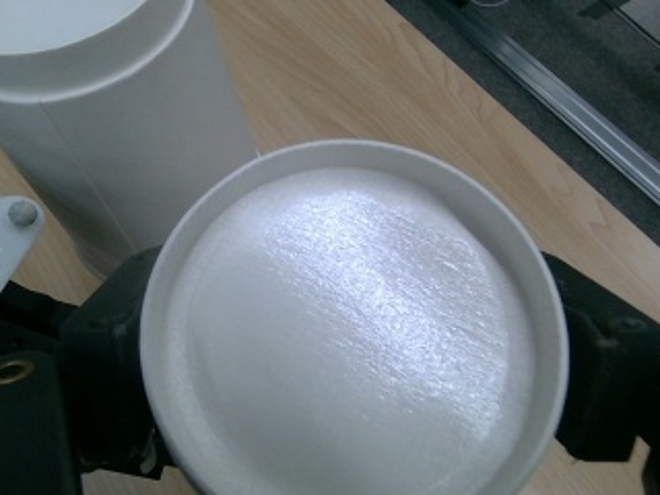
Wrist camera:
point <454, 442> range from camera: 70 mm
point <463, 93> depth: 398 mm
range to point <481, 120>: 389 mm
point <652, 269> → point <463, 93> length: 201 mm
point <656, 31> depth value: 1340 mm
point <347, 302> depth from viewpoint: 77 mm
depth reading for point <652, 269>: 346 mm
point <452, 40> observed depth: 1297 mm
